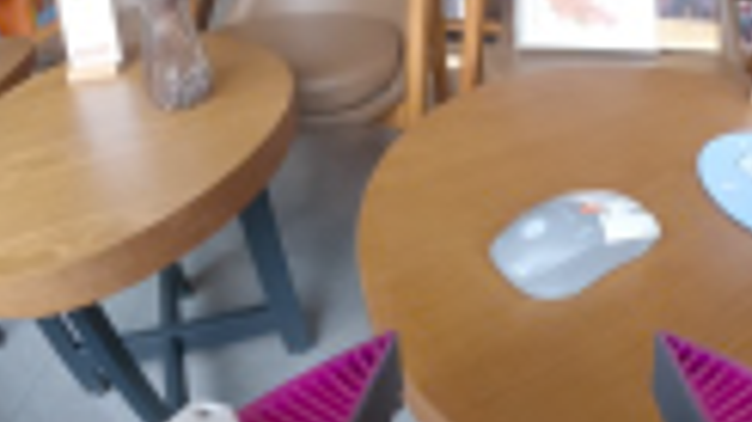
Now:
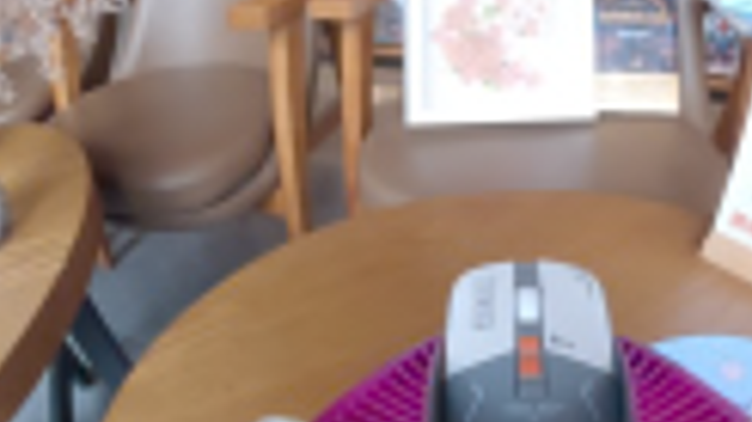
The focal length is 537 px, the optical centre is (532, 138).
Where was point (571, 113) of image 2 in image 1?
[640, 47]
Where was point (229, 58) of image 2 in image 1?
[339, 8]
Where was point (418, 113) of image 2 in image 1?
[528, 38]
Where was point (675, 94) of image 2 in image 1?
[716, 37]
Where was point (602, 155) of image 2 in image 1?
[667, 73]
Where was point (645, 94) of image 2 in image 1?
[693, 36]
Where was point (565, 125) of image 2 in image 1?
[636, 55]
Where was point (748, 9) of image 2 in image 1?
out of view
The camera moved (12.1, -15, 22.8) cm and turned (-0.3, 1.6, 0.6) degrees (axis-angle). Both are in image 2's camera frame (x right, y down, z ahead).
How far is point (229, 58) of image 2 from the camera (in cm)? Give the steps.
In image 1: (339, 8)
Lens distortion: too large to triangulate
Depth ≈ 92.8 cm
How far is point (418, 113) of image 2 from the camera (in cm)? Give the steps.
In image 1: (528, 38)
Lens distortion: small
Without the rotation = (528, 38) rotated by (0.3, -1.6, -0.6) degrees = (512, 35)
Parallax in x = 512 − 418 = 94 px
Pixels from centre = 512 − 532 = -20 px
Depth = (focal length × move right − pixels from centre × move ahead) / parallax = (537 × 12.1 − (-20) × 22.8) / 94 = (6497.7 − (-456)) / 94 = 6953.7 / 94 = 74.0 cm
